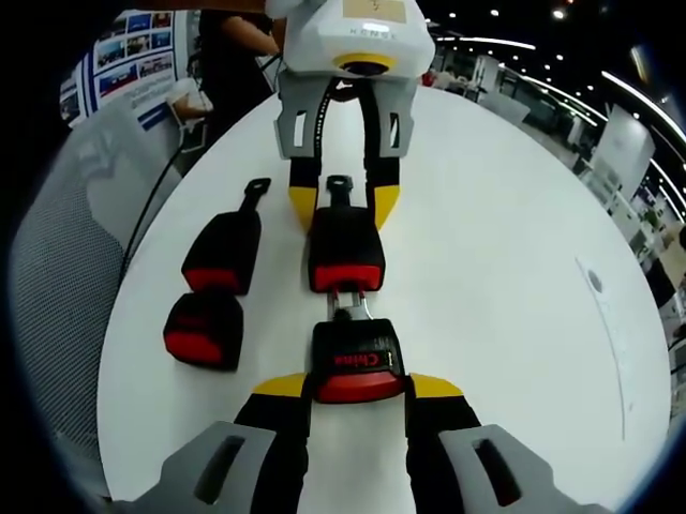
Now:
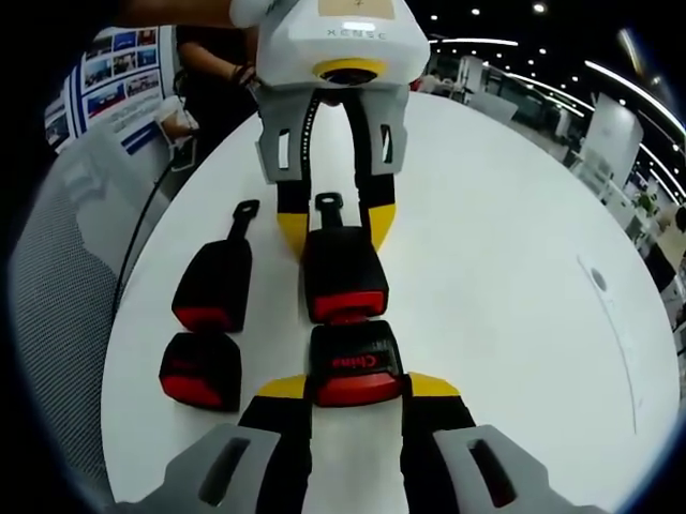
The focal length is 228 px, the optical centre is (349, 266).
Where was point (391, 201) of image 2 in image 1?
[396, 183]
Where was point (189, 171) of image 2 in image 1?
[200, 151]
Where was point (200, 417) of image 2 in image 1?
[201, 377]
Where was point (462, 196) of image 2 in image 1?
[466, 189]
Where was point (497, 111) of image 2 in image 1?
[509, 112]
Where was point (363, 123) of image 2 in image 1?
[375, 110]
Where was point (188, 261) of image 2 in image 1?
[199, 231]
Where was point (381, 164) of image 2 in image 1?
[388, 148]
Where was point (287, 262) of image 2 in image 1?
[294, 236]
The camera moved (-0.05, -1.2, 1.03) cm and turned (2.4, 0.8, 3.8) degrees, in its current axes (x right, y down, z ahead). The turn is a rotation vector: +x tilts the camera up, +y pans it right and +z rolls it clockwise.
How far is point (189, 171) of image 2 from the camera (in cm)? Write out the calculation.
In image 1: (200, 151)
Lens distortion: too large to triangulate
Depth: about 129.6 cm
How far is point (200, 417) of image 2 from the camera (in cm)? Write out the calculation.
In image 1: (201, 377)
Lens distortion: too large to triangulate
Depth: about 10.4 cm
